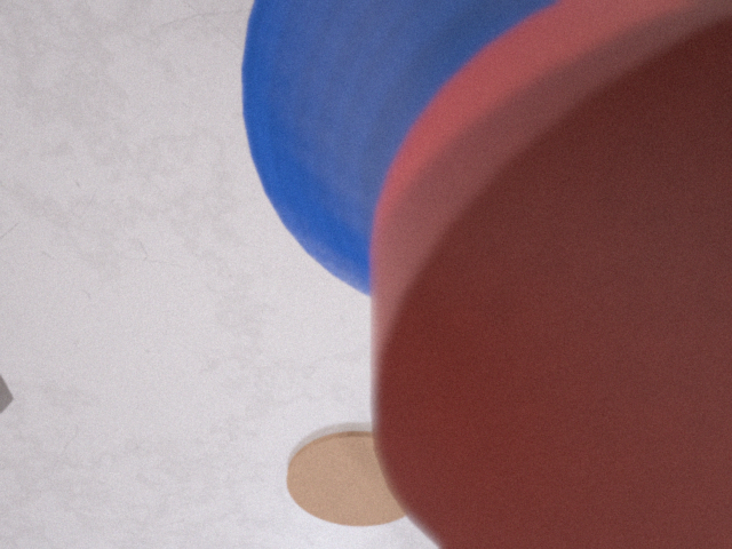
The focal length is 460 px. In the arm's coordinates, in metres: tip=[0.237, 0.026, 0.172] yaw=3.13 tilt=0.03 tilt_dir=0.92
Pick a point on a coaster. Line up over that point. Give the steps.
Coaster: pixel (342, 480)
Going straight down, the gripper lands at: (290, 214)
Offset right in the image: about 0.012 m
Offset up in the image: about -0.174 m
Image right, in the arm's axes = (cos(yaw), sin(yaw)) = (cos(3.13), sin(3.13)) = (-1.000, 0.012)
Image up, in the arm's axes = (-sin(yaw), cos(yaw)) = (-0.012, -1.000)
Move = offset right * image right + offset up * image up = 0.012 * (-1.000, 0.012) + (-0.174) * (-0.012, -1.000) = (-0.010, 0.174) m
Goal = tip + move = (0.237, 0.026) + (-0.010, 0.174) = (0.227, 0.200) m
Length of the move = sqrt((-0.010)^2 + 0.174^2) = 0.174 m
Lined up to begin with (within 0.02 m)? 0.174 >= 0.02, so no
